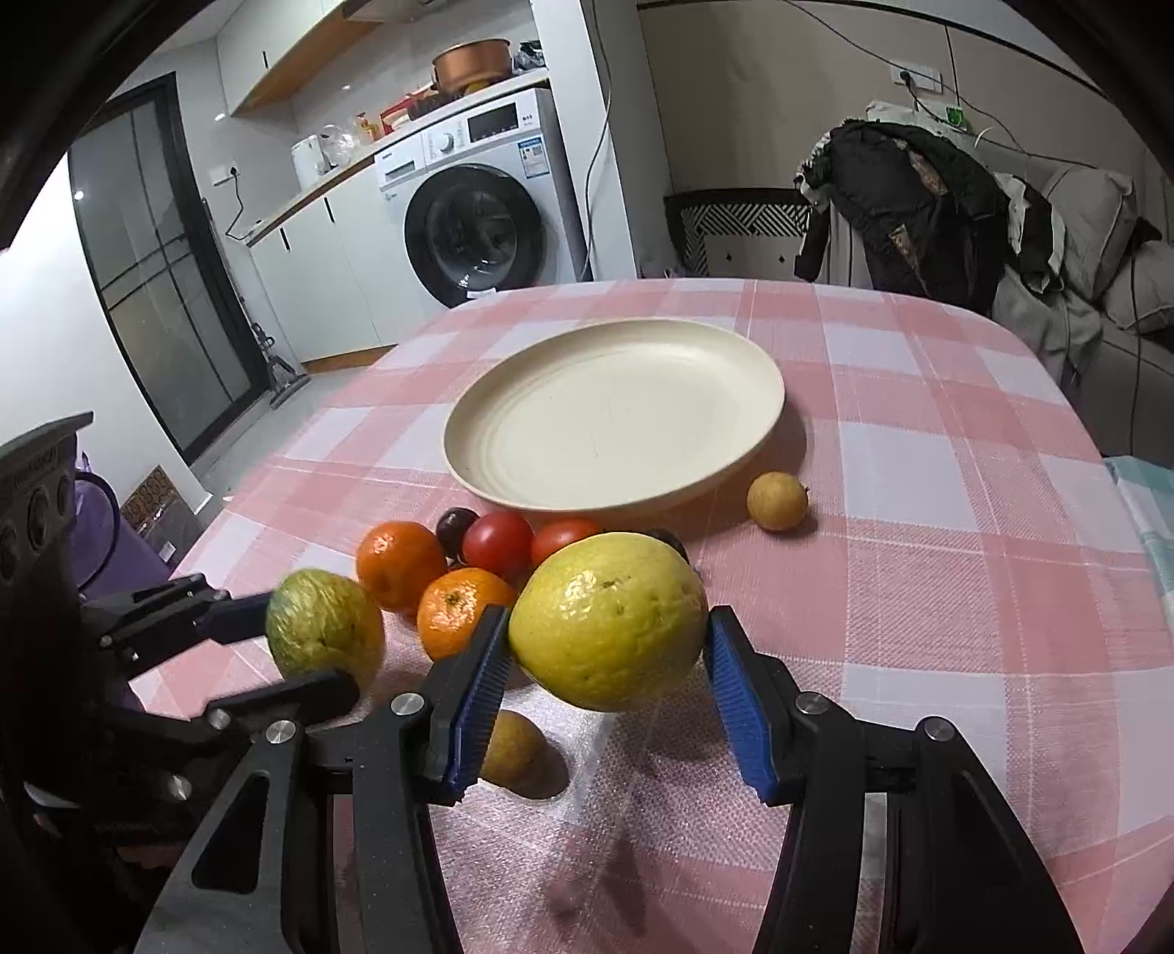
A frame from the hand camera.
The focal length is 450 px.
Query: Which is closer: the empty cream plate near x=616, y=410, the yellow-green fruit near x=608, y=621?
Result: the yellow-green fruit
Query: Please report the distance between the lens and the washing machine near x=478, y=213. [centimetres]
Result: 118.0 cm
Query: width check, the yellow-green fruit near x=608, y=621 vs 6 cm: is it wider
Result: no
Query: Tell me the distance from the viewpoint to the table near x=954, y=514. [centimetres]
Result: 17.1 cm
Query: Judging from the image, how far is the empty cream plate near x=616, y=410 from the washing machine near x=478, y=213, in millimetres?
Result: 1339 mm
